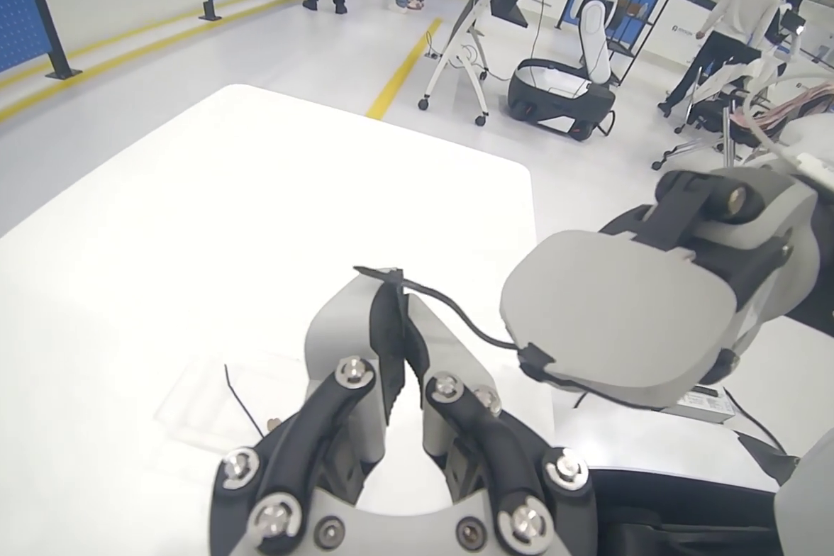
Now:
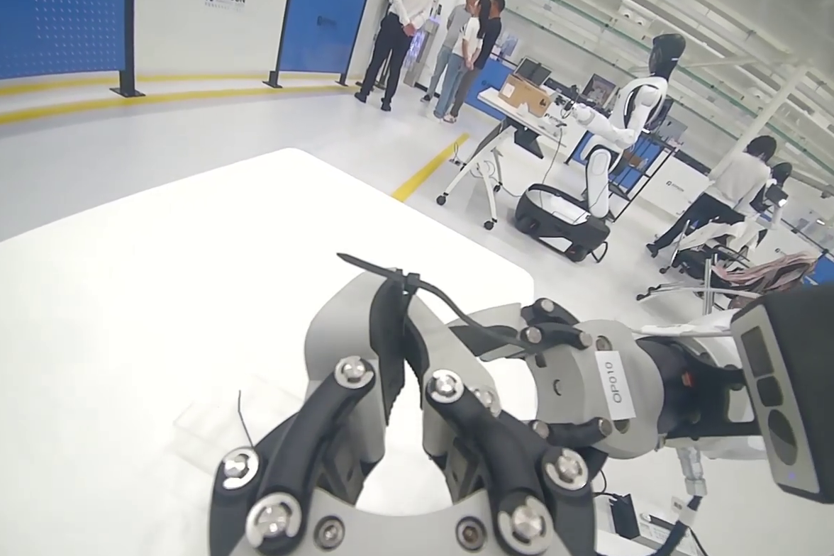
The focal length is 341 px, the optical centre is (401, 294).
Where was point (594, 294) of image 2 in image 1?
[606, 173]
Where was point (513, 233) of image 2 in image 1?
[508, 123]
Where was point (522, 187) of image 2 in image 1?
[510, 67]
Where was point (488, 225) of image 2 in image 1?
[479, 121]
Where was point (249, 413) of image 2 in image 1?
[240, 384]
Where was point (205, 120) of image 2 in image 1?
[151, 81]
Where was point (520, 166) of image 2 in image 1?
[504, 41]
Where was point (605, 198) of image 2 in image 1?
[606, 60]
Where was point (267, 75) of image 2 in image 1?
[202, 8]
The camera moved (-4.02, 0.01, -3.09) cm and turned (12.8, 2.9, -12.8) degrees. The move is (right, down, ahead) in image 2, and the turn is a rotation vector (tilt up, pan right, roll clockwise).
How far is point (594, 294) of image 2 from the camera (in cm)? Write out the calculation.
In image 1: (606, 173)
Lens distortion: small
Without the rotation = (606, 173) rotated by (-12.8, -2.9, 12.8) degrees = (588, 298)
Shift in x = 588 − 594 = -6 px, too small to triangulate
Depth ≈ 233.1 cm
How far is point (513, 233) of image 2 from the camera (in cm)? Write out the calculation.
In image 1: (508, 123)
Lens distortion: small
Without the rotation = (508, 123) rotated by (-12.8, -2.9, 12.8) degrees = (506, 234)
Shift in x = 506 − 513 = -7 px, too small to triangulate
Depth ≈ 259.5 cm
